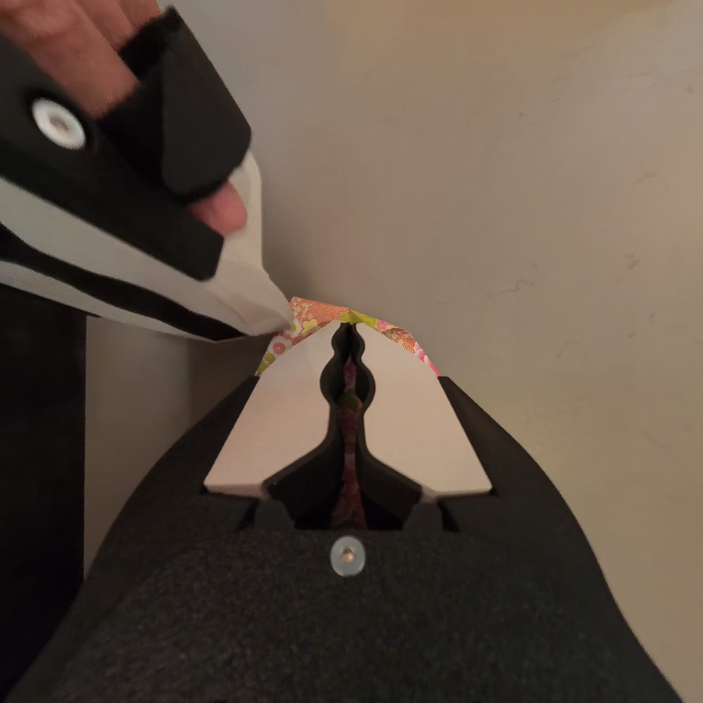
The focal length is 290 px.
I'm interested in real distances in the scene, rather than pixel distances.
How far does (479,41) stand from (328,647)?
0.256 m

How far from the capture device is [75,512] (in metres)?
0.145

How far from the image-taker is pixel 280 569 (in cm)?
4.7

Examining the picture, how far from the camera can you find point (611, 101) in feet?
0.503

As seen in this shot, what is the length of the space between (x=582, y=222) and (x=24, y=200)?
0.200 metres

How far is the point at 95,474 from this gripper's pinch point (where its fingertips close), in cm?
14.4

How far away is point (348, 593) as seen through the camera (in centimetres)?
4.5

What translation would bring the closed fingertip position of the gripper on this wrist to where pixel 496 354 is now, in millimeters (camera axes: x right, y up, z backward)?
(69, -12, 2)

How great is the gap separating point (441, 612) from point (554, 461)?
0.119m

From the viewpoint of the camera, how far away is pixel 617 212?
0.477 feet

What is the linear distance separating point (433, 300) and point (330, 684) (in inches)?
5.31

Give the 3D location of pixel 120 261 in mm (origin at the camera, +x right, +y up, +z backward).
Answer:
(-56, 22, -72)

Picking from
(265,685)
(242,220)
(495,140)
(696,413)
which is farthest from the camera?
(495,140)

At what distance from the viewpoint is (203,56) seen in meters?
0.063

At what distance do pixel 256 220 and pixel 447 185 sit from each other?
0.106 metres

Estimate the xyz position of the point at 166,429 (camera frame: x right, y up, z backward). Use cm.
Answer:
(-9.1, -3.8, -14.6)

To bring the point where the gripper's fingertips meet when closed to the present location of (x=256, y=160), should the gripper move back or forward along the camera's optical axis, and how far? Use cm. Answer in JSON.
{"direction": "forward", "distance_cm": 2.0}

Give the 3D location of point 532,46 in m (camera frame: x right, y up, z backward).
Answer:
(0.099, 0.166, -0.161)

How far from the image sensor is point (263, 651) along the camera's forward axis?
0.040 meters

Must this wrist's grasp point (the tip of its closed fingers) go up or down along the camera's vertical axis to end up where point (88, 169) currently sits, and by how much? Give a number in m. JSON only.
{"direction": "up", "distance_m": 0.021}

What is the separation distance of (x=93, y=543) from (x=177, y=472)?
0.129 metres

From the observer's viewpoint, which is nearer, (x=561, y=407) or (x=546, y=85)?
(x=561, y=407)

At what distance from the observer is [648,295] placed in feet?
0.456

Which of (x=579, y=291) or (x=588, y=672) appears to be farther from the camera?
(x=579, y=291)

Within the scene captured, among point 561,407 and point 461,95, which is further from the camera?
point 461,95

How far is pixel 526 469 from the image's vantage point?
6.7cm

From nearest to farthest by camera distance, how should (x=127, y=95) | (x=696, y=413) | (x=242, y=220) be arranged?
(x=127, y=95), (x=242, y=220), (x=696, y=413)
